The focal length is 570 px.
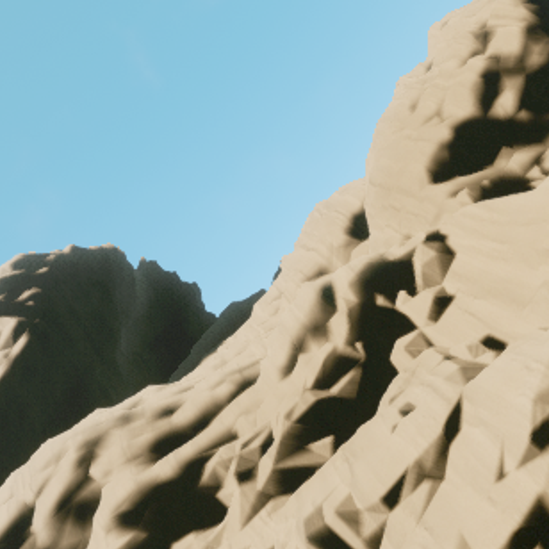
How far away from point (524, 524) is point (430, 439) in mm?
2877

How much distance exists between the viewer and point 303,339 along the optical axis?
2331 cm

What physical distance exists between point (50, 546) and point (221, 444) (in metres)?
8.83

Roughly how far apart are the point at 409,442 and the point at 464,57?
18.8 meters

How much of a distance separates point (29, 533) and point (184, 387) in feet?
29.7

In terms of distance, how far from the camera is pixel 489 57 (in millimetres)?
26095

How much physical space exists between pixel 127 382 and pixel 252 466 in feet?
127

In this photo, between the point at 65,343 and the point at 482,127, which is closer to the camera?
the point at 482,127

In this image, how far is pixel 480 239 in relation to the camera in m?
19.9

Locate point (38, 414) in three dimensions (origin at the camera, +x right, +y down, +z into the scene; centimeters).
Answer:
(-1841, 1055, 4469)

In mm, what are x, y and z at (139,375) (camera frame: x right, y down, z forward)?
(-13951, 9795, 59469)

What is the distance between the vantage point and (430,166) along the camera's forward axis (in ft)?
80.3

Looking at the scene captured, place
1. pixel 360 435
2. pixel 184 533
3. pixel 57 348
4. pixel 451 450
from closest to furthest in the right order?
pixel 451 450 → pixel 360 435 → pixel 184 533 → pixel 57 348

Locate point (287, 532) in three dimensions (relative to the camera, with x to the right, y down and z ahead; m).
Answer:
(0.16, 7.21, 18.70)

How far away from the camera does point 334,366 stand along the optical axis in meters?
22.1

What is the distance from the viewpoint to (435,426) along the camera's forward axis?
15.6m

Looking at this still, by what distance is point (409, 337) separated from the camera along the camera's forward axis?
20939mm

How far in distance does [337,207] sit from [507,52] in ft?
48.5

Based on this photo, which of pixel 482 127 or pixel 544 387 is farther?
pixel 482 127

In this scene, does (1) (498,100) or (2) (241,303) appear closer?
(1) (498,100)

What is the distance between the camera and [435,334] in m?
20.5

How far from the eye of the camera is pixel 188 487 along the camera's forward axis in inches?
908

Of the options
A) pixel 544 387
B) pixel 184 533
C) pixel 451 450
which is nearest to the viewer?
pixel 544 387
